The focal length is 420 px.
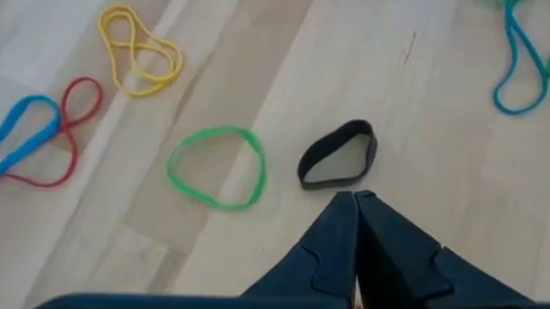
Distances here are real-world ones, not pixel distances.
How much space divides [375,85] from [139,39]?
16.4 cm

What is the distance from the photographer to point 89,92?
0.286m

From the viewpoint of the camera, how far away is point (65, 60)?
0.965ft

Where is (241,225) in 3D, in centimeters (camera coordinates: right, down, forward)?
(-1.9, 4.2, 25.2)

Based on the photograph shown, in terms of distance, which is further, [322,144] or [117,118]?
[117,118]

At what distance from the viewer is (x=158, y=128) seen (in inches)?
10.78

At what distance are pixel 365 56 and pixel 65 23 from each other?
212 mm

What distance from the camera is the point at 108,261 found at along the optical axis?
0.256m

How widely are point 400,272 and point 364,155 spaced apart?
19.3 centimetres

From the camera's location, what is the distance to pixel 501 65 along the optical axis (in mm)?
258

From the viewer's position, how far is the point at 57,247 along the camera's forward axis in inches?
10.30

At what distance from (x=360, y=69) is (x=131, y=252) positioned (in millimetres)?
181

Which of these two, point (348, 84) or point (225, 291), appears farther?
point (348, 84)

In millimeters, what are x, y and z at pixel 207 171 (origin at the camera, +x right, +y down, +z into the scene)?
(-41, 10, 263)

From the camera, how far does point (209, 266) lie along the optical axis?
24.8cm

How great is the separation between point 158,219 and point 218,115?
7.3cm

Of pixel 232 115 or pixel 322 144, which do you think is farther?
pixel 232 115

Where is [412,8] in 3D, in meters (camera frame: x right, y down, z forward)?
(0.093, -0.099, 0.275)

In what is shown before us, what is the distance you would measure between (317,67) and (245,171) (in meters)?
0.082

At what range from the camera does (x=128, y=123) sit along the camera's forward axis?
277mm

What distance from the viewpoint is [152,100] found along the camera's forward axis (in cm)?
27.9
